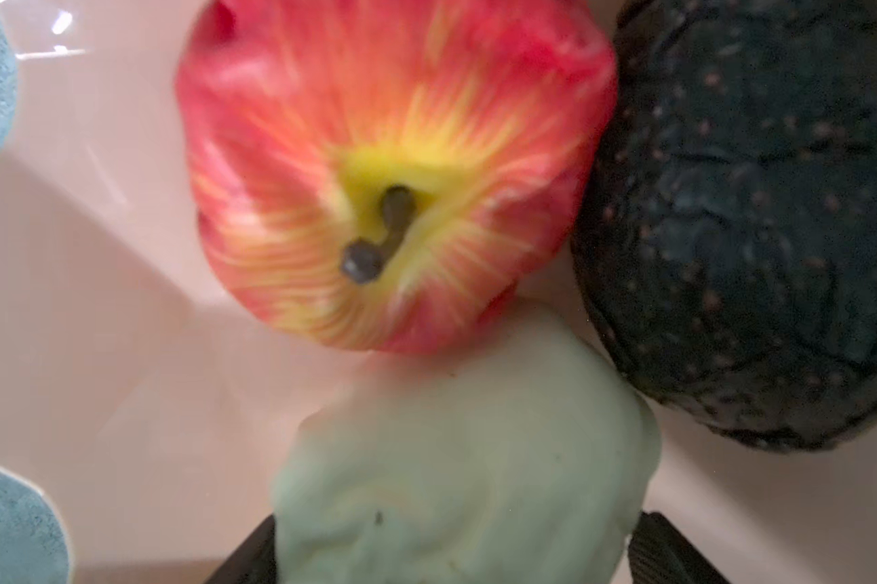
Image-space vertical direction needed to move the salmon-pink fruit bowl at (x=51, y=337) onto the red apple: up or down?
=> up
Could you check whether the gripper is right or left of the dark avocado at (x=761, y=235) in this image?
=> left
would the salmon-pink fruit bowl at (x=51, y=337) travel farther from the camera or closer to it on its way to the dark avocado?
=> closer
